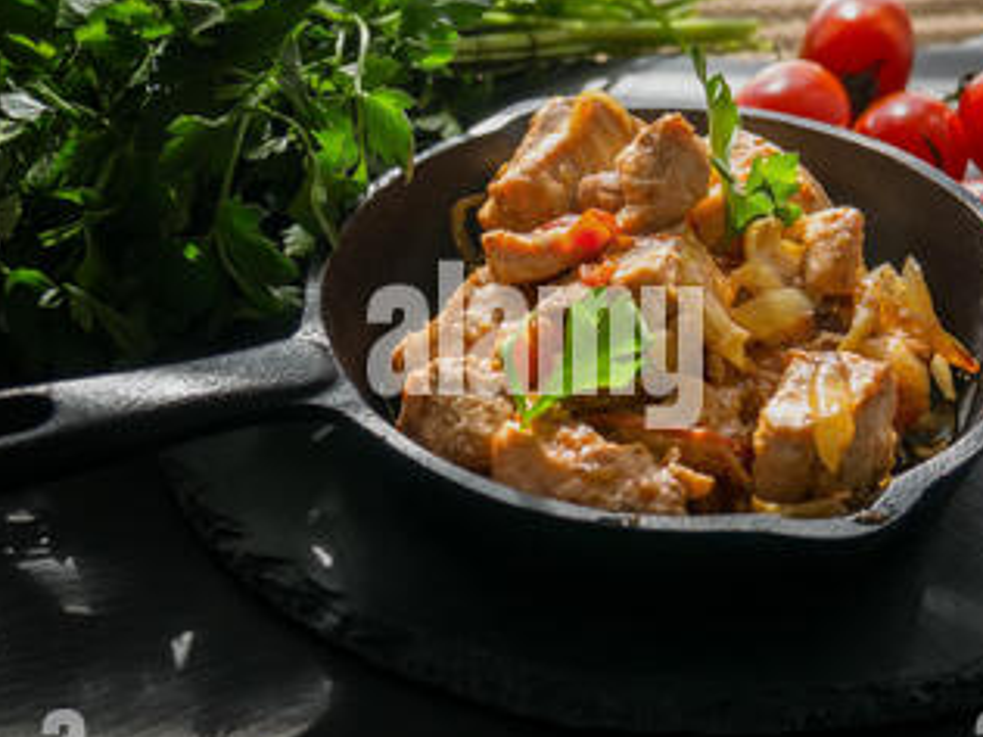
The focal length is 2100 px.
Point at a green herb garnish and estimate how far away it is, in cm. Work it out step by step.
Location: (763, 169)
Endpoints: (692, 48), (785, 222)
Apparent size = √((785 - 692)² + (222 - 48)²) = 197 px
Real size ≈ 4.4 cm
Distance = focal length · real size / apparent size = 2100 · 4.4 / 197 = 46.9 cm
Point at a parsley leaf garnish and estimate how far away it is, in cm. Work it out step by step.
Location: (580, 337)
Endpoints: (511, 396), (639, 315)
Apparent size = √((639 - 511)² + (396 - 315)²) = 151 px
Real size ≈ 3.0 cm
Distance = focal length · real size / apparent size = 2100 · 3.0 / 151 = 41.7 cm
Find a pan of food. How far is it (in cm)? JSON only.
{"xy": [601, 337], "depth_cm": 41.7}
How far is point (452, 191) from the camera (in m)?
0.50
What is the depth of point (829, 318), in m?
0.47
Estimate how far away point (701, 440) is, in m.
0.43
